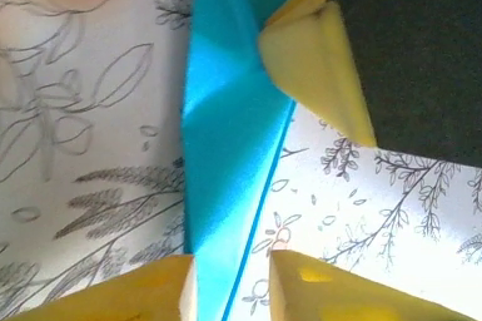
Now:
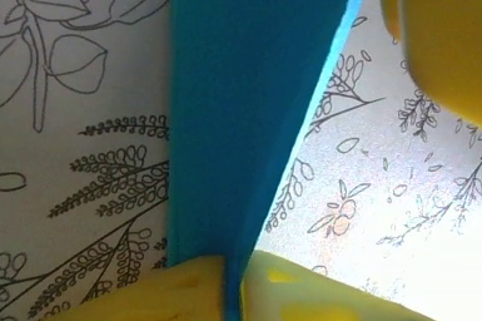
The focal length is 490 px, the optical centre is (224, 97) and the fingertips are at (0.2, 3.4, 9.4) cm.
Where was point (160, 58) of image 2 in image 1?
[129, 128]
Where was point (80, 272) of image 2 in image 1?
[76, 278]
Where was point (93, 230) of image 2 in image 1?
[84, 248]
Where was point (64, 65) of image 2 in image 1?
[63, 136]
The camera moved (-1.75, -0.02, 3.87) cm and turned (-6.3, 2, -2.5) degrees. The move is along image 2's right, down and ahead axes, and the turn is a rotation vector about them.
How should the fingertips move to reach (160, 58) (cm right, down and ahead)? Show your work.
Match in image 1: (129, 128)
Lens distortion: small
With the camera's turn undone = (129, 128) rotated by (6.3, -2, 2.5) degrees = (111, 70)
Parallax in x = 111 - 160 = -49 px
Pixels from centre = 111 - 224 = -113 px
Depth = (focal length * move right - pixels from centre * move ahead) / parallax = (490 * (-1.75) - (-113) * 3.87) / (-49) = (-857.5 - (-437.31)) / (-49) = -420.19 / (-49) = 8.6 cm
Right of the camera = (x - centre x) * depth / focal length = (160 - 224) * 8.6 / 490 = -1.1 cm
Down from the camera = (y - centre y) * depth / focal length = (58 - 97) * 8.6 / 490 = -0.7 cm
From the fingertips = (right, down, depth) - fingertips = (-1.1, -0.7, 8.6) - (0.2, 3.4, 9.4) = (-1.3, -4.1, -0.8) cm
Between the fingers? no
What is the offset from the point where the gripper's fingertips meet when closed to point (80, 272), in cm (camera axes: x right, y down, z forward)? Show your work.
Match in image 1: (76, 278)
Lens distortion: small
With the camera's turn undone = (76, 278) rotated by (6.3, -2, 2.5) degrees = (56, 214)
Parallax in y = 214 - 272 = -58 px
Pixels from centre = 214 - 97 = 117 px
Depth = (focal length * move down - pixels from centre * move ahead) / parallax = (490 * (-0.02) - 117 * 3.87) / (-58) = (-9.8 - 452.79) / (-58) = -462.59 / (-58) = 8.0 cm
Right of the camera = (x - centre x) * depth / focal length = (80 - 224) * 8.0 / 490 = -2.4 cm
Down from the camera = (y - centre y) * depth / focal length = (272 - 97) * 8.0 / 490 = 2.9 cm
From the fingertips = (right, down, depth) - fingertips = (-2.4, 2.9, 8.0) - (0.2, 3.4, 9.4) = (-2.6, -0.5, -1.4) cm
Between the fingers? maybe
